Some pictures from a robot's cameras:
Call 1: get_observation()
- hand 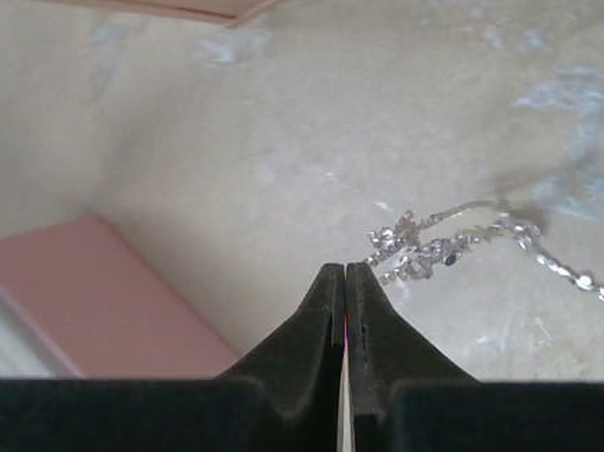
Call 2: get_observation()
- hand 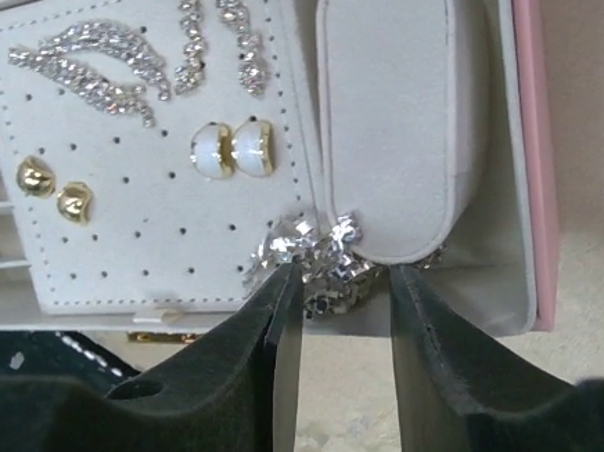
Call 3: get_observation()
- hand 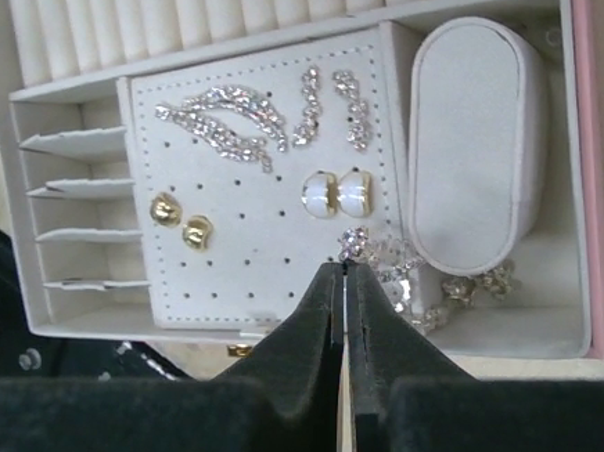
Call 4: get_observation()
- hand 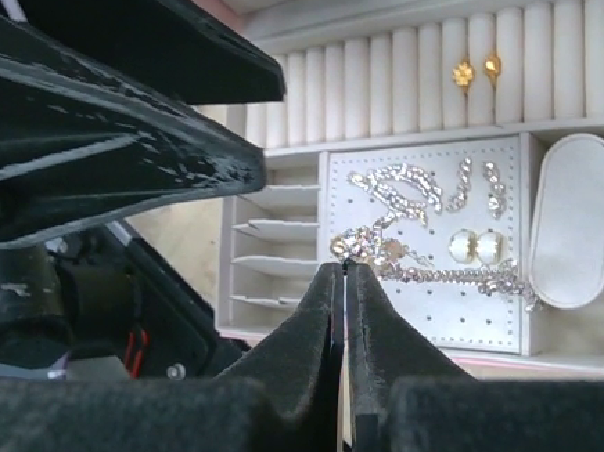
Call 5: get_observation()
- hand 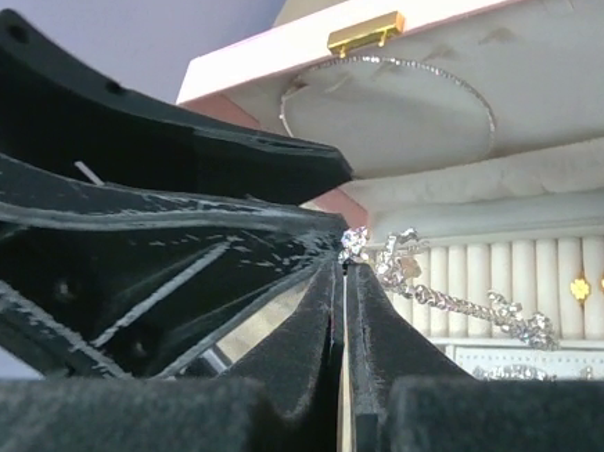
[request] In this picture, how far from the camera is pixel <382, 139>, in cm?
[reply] That's 32.2 cm.
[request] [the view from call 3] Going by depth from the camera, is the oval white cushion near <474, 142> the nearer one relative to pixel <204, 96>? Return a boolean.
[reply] True
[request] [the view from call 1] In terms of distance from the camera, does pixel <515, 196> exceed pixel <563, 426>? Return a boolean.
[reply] True
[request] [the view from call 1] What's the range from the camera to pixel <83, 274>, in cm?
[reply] The depth is 30.9 cm.
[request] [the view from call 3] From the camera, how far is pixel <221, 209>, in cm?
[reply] Roughly 21.8 cm.
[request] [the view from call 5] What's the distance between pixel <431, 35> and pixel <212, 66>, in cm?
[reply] Around 11.0 cm, point to point.
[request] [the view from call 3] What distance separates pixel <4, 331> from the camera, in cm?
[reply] 39.4 cm from the camera.
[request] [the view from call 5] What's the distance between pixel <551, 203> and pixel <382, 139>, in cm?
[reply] Roughly 10.4 cm.
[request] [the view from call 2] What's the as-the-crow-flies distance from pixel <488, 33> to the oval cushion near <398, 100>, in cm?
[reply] About 2.5 cm apart.
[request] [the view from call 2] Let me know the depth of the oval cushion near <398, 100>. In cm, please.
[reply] 13.1 cm, roughly.
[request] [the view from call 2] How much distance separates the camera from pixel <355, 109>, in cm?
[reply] Estimated at 13.6 cm.
